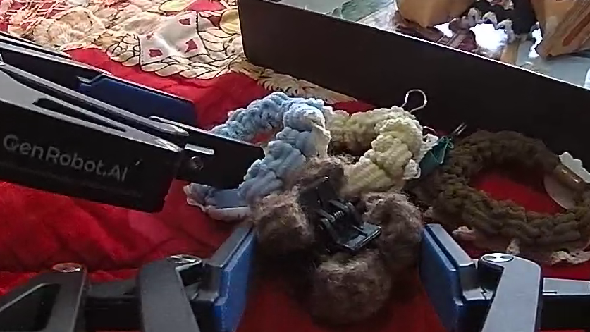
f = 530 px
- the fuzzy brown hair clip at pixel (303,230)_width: 4 centimeters
